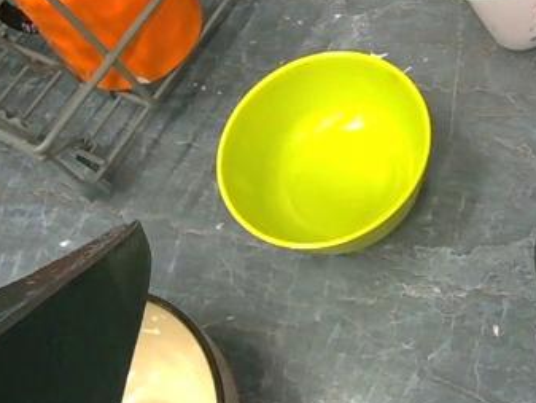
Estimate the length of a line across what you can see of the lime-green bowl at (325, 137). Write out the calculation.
True size ≈ 10.9 cm
Edges: (309, 251), (338, 51)
Apparent size = √((338 − 309)² + (251 − 51)²) = 202 px
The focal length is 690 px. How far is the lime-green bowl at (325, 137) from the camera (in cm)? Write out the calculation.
Depth = focal length × true size / apparent size = 690 × 10.9 / 202 = 37.2 cm
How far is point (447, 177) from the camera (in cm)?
37.9
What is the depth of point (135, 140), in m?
0.453
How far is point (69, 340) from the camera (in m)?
0.107
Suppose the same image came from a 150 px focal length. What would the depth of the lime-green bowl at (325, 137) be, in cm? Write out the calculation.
Depth = focal length × true size / apparent size = 150 × 10.9 / 202 = 8.1 cm
